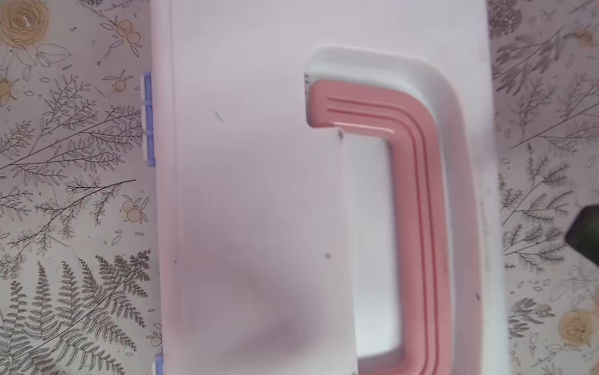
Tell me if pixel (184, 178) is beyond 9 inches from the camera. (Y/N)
N
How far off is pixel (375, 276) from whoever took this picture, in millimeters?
approx. 142 millimeters
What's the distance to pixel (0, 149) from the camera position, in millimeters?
approx. 218 millimeters
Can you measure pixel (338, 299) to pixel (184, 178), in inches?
approx. 3 inches
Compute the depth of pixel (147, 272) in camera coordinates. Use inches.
approx. 9 inches
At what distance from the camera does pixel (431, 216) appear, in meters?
approx. 0.15 meters
